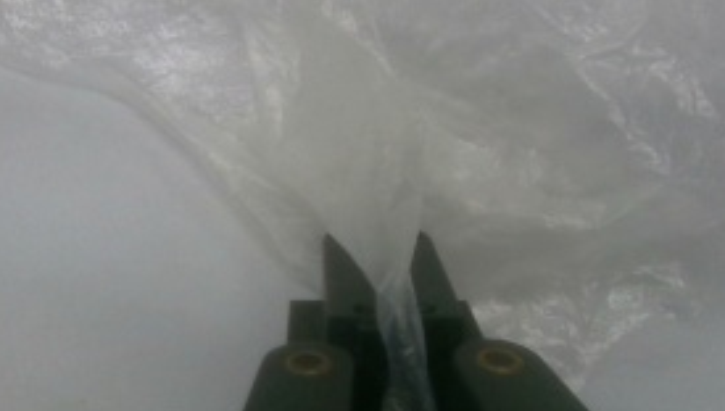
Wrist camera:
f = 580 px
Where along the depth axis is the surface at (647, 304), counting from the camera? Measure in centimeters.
9.5 cm

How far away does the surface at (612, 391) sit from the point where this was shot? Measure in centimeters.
9.3 cm

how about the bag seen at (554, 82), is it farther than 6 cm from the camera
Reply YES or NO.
YES

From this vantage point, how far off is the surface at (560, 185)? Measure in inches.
3.9 in

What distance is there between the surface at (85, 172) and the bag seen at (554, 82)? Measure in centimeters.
9.7 cm

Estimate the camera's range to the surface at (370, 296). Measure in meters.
0.084 m

